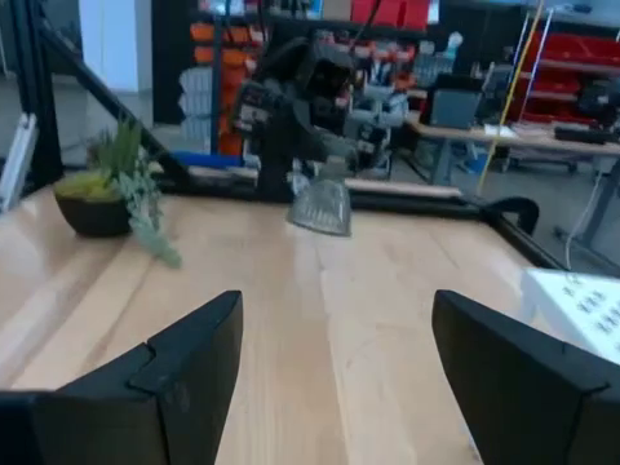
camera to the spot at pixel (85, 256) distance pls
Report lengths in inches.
Around 18.4 in.

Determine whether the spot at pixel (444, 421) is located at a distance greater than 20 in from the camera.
no

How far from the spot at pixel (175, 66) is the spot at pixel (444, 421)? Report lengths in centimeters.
Roughly 417.9 cm in a straight line.

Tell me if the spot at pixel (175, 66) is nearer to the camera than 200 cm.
no

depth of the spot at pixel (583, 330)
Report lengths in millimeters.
I'd say 193 mm.

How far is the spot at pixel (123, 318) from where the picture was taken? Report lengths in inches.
14.8 in or so.

